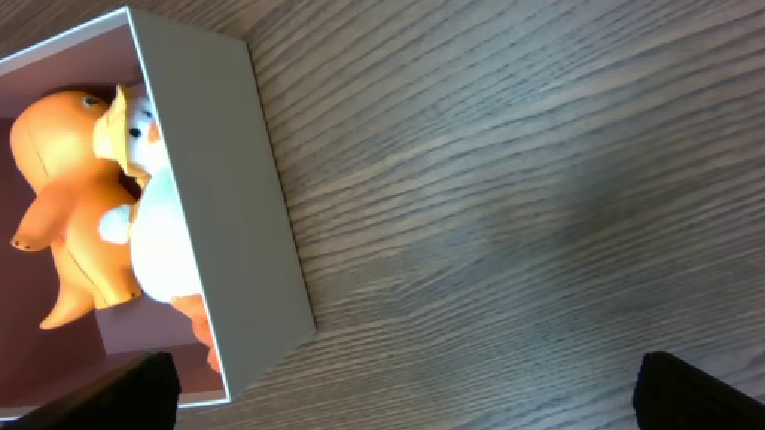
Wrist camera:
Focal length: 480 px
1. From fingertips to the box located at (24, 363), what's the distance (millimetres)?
approximately 324 millimetres
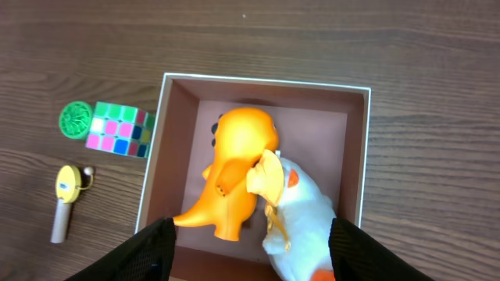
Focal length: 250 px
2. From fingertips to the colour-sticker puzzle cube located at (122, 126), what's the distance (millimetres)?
approximately 246 millimetres
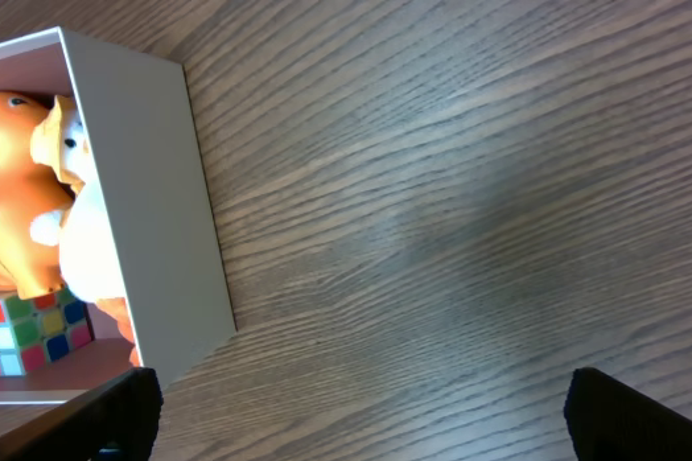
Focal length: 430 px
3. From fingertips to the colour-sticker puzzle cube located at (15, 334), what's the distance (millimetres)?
approximately 300 millimetres
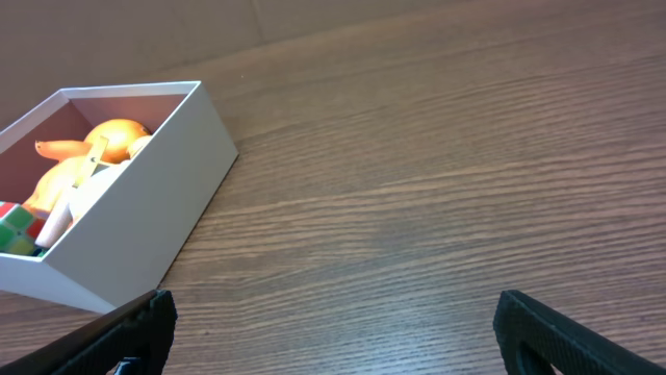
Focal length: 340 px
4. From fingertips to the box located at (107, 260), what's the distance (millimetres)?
approximately 204 millimetres
